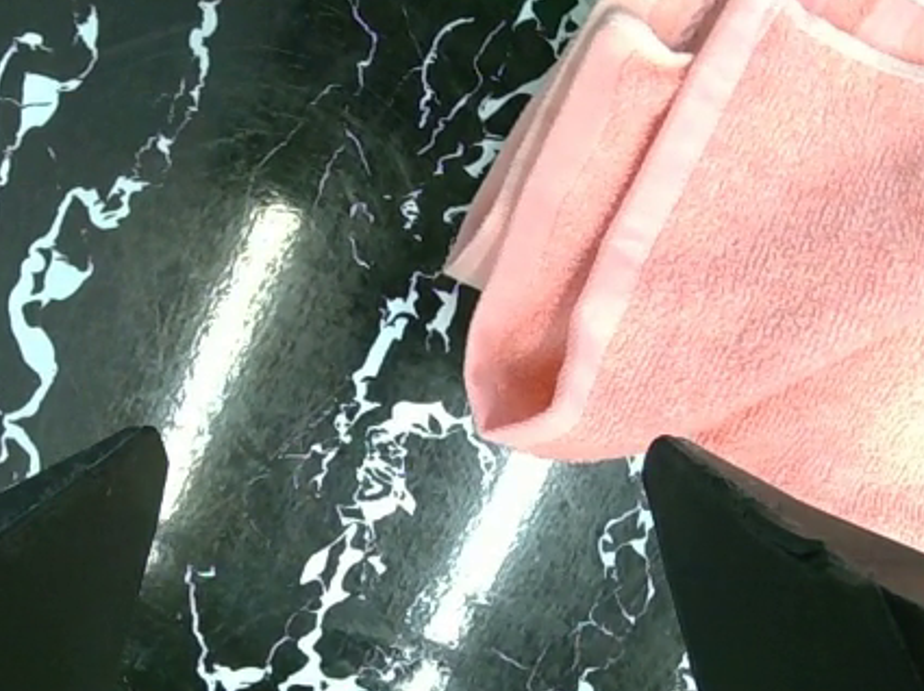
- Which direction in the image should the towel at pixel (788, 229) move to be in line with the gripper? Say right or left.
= left
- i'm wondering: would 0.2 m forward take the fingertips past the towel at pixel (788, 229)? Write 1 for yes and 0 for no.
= 1
